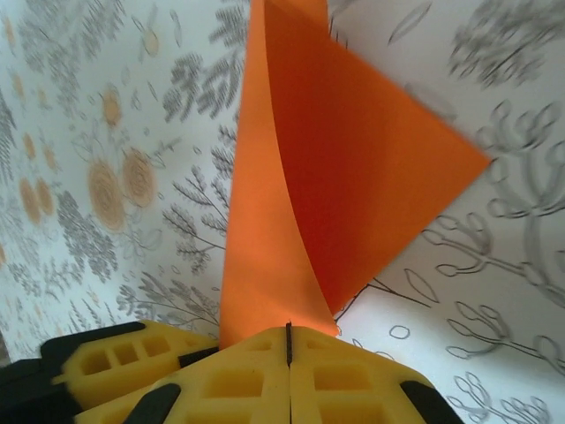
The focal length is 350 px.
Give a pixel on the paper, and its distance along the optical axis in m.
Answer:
(353, 168), 0.093 m

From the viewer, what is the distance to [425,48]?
79mm

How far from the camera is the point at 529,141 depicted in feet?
0.233

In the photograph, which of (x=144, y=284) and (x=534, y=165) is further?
(x=144, y=284)

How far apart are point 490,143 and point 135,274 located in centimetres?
18.7

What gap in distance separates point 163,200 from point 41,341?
35.2cm

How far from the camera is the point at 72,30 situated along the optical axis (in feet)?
0.583

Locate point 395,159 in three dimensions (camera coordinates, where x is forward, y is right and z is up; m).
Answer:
(0.087, 0.028, 0.013)

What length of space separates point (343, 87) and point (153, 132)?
9.8 centimetres

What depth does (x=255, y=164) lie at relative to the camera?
10.8 centimetres

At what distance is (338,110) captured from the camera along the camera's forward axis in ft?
0.300

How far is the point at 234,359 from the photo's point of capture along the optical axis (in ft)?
0.235

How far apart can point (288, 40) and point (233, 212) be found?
0.189ft

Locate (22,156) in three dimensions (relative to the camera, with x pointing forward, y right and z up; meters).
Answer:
(0.277, -0.214, 0.045)

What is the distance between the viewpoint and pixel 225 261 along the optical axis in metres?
0.132

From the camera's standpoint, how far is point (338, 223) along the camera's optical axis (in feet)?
0.326

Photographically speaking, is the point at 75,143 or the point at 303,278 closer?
the point at 303,278

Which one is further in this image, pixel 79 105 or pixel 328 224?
pixel 79 105
